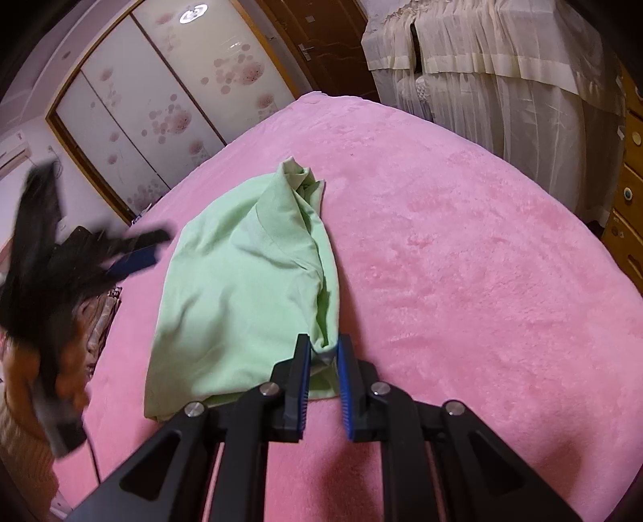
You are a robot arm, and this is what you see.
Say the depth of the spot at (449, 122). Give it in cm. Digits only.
74.2
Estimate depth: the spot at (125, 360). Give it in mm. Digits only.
266
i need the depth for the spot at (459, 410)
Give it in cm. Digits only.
6.2
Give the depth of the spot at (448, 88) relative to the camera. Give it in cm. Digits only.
61.9
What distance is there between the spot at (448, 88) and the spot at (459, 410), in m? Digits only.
1.013
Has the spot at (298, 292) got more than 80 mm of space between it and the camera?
Yep
